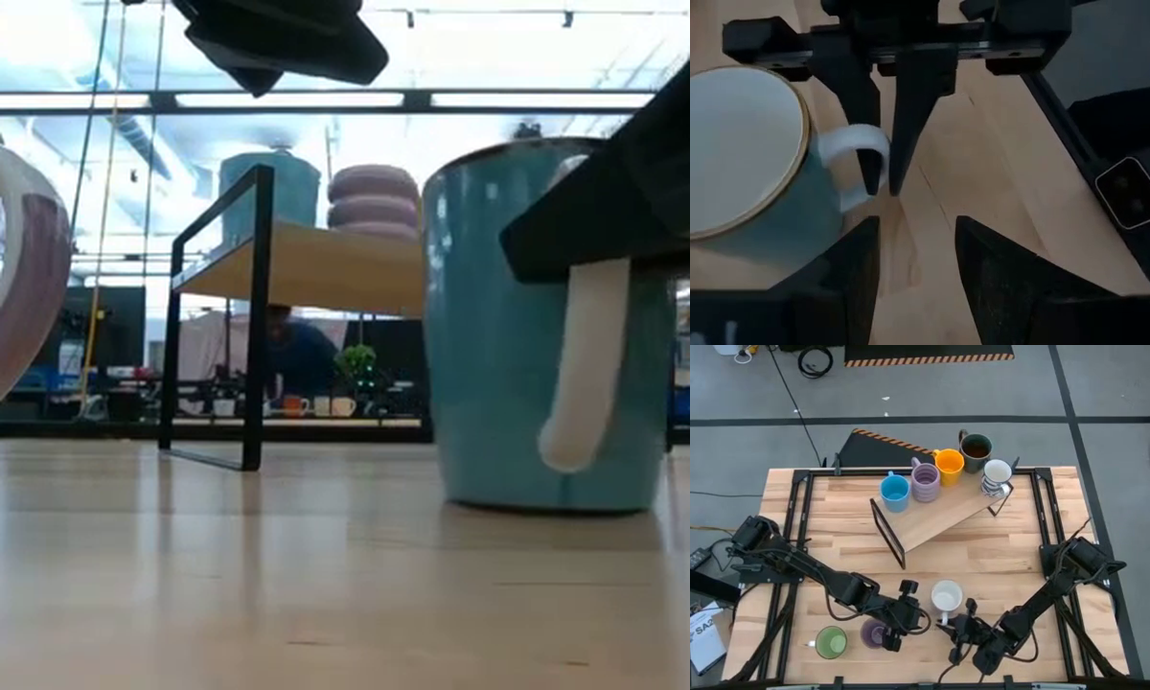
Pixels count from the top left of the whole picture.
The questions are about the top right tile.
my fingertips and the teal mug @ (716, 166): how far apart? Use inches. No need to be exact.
4 in.

